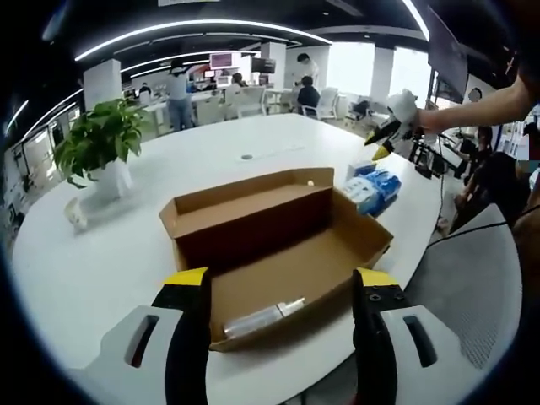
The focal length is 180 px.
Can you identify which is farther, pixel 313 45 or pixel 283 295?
pixel 313 45

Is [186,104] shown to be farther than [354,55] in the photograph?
No

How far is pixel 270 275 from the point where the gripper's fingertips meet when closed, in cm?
16.7

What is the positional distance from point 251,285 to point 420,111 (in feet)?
1.690

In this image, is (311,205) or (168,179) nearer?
(311,205)

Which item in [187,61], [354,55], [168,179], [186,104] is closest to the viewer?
[168,179]

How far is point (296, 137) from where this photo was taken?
0.807 meters

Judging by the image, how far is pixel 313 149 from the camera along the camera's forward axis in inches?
27.60

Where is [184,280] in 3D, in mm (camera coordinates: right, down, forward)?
(-56, 51, 89)

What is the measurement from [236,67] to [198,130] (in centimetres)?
283.3

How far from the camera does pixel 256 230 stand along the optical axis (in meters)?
0.282

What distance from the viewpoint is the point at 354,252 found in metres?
0.302

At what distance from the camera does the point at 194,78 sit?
4.698m

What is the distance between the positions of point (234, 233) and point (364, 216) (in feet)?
0.699

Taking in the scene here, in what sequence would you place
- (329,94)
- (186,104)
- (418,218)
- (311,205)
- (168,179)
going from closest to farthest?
(311,205), (418,218), (168,179), (186,104), (329,94)

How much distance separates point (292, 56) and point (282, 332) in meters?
7.217

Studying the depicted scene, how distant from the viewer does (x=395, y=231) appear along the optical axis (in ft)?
1.152

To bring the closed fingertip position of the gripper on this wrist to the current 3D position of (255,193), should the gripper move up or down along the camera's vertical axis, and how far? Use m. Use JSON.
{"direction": "up", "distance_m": 0.055}

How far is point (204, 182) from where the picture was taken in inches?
19.03

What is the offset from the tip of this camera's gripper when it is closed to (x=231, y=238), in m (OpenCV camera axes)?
(-0.068, 0.015, 0.139)

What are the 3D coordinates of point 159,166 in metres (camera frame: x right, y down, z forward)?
(-0.445, -0.109, 0.560)

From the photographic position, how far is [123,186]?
0.410 metres

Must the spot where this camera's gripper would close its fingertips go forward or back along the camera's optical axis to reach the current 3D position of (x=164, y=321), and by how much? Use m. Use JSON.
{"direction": "back", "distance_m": 0.074}

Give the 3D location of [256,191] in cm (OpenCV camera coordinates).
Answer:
(-4.9, -0.9, 42.3)

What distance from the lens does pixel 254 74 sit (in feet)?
10.798

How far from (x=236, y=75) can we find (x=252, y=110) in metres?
0.745

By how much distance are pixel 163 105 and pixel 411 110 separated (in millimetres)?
3418
